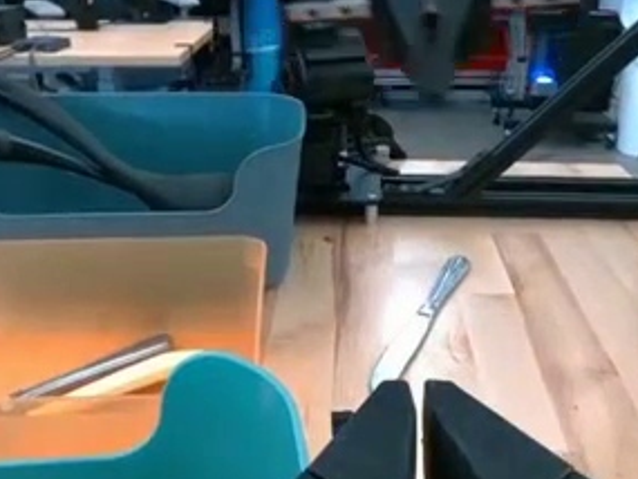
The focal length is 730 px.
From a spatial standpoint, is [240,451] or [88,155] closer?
[240,451]

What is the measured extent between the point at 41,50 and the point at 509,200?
63.49 inches

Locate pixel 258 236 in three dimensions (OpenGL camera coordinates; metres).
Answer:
(-0.043, 0.002, -0.527)

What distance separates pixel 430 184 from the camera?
71.5cm

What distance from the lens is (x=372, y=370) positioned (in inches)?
18.12

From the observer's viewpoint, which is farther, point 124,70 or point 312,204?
point 124,70

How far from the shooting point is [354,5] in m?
0.472

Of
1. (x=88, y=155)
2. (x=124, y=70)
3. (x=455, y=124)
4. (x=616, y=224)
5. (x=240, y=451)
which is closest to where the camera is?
(x=240, y=451)

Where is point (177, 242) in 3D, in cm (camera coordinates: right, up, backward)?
(-9.3, -0.3, -48.8)

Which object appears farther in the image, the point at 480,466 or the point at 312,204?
the point at 312,204

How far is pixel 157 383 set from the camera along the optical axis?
17.77 inches

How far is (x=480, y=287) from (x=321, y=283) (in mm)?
125

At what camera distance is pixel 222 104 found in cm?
63.1

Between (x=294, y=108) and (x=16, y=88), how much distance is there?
229mm

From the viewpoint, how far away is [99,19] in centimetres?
243.0

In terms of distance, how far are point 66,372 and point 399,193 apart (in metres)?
0.371

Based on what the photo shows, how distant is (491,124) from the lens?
11.694 ft

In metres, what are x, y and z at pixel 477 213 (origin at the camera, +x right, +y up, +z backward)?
(0.155, 0.024, -0.701)

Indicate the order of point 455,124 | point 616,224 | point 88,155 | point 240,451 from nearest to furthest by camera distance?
point 240,451 < point 88,155 < point 616,224 < point 455,124

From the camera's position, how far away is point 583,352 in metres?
0.477

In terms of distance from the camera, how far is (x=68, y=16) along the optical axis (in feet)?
8.088

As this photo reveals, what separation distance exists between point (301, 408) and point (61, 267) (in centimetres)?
19.3

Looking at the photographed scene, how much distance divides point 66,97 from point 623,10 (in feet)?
11.355
